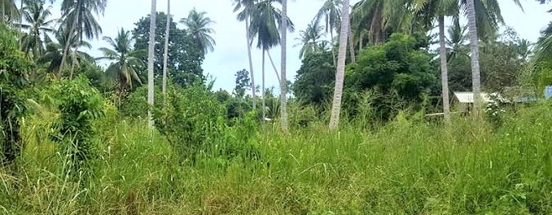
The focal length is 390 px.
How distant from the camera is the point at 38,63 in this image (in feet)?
80.8

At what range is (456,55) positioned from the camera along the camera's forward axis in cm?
2325

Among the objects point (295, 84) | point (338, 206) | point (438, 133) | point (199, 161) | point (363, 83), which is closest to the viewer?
point (338, 206)

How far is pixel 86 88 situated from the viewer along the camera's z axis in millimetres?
3458

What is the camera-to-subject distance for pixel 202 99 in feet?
13.8

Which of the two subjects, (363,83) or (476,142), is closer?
(476,142)

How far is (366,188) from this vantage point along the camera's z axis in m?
3.36

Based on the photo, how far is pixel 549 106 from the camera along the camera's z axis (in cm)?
426

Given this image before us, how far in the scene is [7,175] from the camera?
10.6 ft

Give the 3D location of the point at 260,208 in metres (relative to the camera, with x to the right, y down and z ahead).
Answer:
(-0.12, 0.81, 3.18)

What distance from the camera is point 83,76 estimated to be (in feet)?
11.9

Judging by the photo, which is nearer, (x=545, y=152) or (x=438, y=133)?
(x=545, y=152)

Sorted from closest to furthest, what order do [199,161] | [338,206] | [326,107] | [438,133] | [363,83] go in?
[338,206] → [199,161] → [438,133] → [326,107] → [363,83]

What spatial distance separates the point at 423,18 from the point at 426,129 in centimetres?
1110

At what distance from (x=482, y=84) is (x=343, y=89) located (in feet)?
25.8

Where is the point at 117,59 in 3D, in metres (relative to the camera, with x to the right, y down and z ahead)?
(-10.24, -3.13, 25.05)

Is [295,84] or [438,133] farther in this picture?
[295,84]

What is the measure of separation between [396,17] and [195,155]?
13173mm

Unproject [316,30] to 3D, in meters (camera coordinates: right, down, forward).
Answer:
(3.22, -6.18, 31.67)

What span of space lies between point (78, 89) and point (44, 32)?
27.6m

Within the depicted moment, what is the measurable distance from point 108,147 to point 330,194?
7.20ft

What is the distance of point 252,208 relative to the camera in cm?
321

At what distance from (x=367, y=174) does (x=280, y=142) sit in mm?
1143
